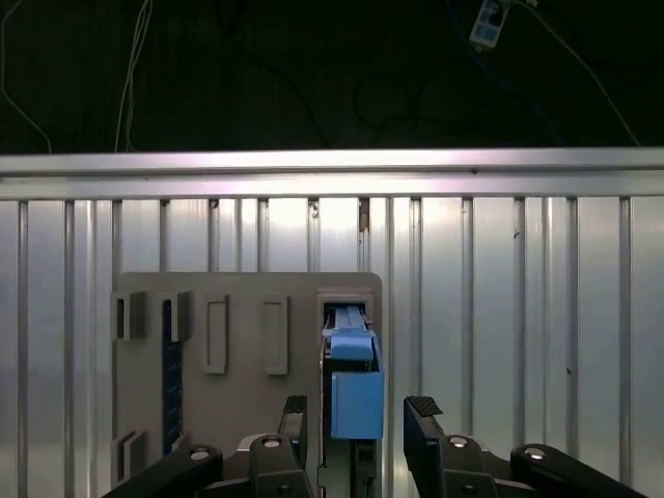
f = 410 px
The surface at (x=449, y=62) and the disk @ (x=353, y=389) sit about 115.8 centimetres from each other.
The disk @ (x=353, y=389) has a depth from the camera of 16.1 centimetres.
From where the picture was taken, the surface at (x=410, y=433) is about 14.2 centimetres away.
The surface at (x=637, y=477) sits 30.9 centimetres from the camera.
